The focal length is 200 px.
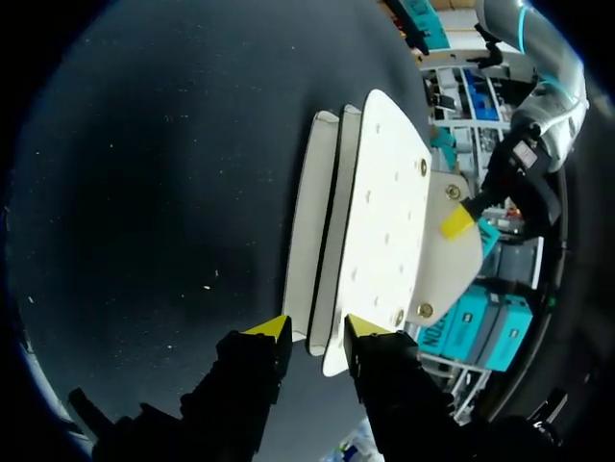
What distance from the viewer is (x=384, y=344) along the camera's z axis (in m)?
0.080

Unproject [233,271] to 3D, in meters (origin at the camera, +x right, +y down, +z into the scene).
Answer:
(-0.053, 0.020, 0.116)

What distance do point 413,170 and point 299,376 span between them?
231 mm

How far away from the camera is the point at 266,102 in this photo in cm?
11.3

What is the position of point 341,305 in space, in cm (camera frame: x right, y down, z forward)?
(1.4, 4.0, 11.8)

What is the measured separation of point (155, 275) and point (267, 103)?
0.127m

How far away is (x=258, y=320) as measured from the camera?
0.135 metres

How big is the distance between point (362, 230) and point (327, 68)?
0.165 m

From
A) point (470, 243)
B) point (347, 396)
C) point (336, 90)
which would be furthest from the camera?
point (347, 396)

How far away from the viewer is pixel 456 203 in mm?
193

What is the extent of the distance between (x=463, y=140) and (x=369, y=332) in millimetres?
2909

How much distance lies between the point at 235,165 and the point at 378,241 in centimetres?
10.3

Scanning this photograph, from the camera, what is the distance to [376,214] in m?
0.126

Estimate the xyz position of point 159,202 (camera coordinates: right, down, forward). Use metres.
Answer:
(-0.080, -0.018, 0.077)

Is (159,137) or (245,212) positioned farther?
(245,212)

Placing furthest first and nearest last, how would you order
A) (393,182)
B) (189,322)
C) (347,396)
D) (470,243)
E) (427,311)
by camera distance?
(347,396) → (427,311) → (470,243) → (393,182) → (189,322)

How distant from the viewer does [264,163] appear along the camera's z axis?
0.402 feet

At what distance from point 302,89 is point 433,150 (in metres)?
0.882

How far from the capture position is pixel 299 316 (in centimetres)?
15.0

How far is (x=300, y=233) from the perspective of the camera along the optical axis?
14.9 cm

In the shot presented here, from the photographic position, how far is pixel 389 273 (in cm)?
15.3

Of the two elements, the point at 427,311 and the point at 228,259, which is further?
the point at 427,311

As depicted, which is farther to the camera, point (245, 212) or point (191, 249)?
point (245, 212)
